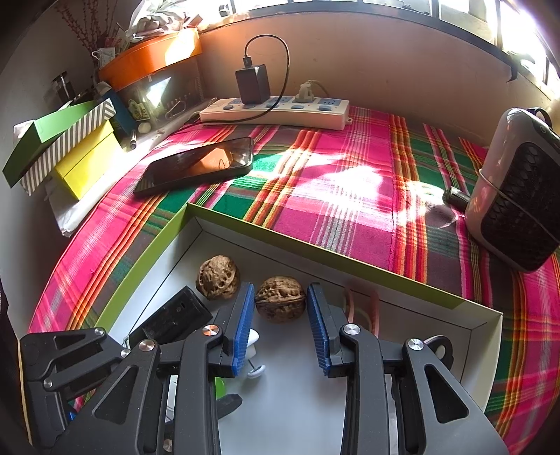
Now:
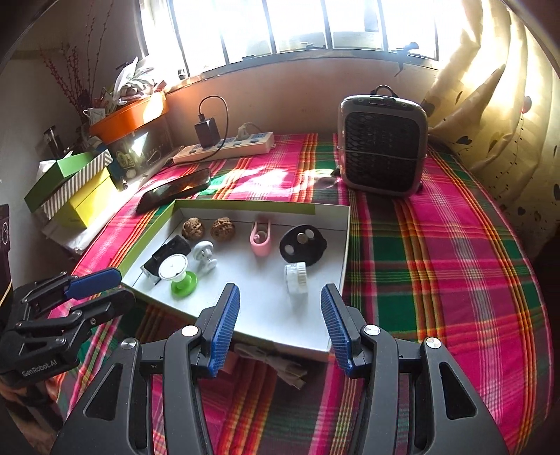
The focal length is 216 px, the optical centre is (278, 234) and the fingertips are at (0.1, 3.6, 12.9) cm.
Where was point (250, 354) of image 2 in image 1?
out of view
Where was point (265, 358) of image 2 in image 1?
out of view
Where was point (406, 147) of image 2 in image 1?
[558, 221]
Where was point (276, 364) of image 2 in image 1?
out of view
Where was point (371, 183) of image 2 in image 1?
[503, 245]
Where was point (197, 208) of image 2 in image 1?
[231, 229]
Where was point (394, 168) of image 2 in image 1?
[534, 238]
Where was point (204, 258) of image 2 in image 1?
[244, 361]
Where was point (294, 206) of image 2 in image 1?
[416, 286]
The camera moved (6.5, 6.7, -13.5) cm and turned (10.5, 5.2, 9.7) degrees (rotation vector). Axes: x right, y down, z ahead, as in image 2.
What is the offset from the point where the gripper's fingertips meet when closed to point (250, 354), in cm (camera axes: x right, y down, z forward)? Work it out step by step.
Same point in image 1: out of view, so can't triangulate
Depth by eye ~ 14.6 cm
Right of the camera ~ -2.1 cm
Down from the camera ~ 9.1 cm
Offset = (right, down, depth) - fingertips = (-2.1, 9.1, 14.6) - (0.1, 3.6, 12.9) = (-2.2, 5.5, 1.7) cm
Between the fingers? no
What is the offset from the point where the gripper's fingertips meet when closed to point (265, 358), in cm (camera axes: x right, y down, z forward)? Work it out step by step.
Same point in image 1: out of view, so can't triangulate
Depth by eye ~ 14.5 cm
Right of the camera ~ -1.0 cm
Down from the camera ~ 9.4 cm
Offset = (right, down, depth) - fingertips = (-1.0, 9.4, 14.5) - (0.1, 3.6, 12.9) = (-1.1, 5.8, 1.6) cm
Between the fingers? no
